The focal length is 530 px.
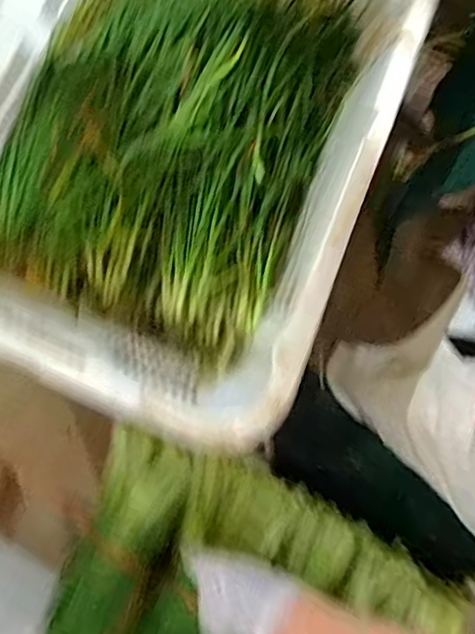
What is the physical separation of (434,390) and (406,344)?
15.8cm

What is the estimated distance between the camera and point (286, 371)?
51.8 centimetres

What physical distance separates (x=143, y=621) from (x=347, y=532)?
0.888 ft

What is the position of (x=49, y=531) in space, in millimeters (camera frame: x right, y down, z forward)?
(-272, 272, 837)

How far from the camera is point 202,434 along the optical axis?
0.51 m

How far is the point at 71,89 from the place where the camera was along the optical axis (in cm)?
65.1

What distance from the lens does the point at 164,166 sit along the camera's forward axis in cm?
65.9

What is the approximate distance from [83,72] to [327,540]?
26.46 inches

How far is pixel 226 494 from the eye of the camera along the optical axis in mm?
729

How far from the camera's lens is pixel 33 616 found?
75.4cm

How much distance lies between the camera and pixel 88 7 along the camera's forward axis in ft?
2.09

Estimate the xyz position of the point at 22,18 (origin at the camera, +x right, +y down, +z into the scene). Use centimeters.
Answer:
(-28.9, -39.9, 59.9)

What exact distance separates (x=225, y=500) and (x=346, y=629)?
286 mm

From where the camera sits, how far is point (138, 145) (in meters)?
0.64

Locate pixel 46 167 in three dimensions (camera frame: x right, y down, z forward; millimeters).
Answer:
(-262, -209, 668)

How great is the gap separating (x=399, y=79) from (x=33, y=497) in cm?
75.8

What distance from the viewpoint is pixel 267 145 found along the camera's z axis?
673mm

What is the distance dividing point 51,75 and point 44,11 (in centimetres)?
8.6
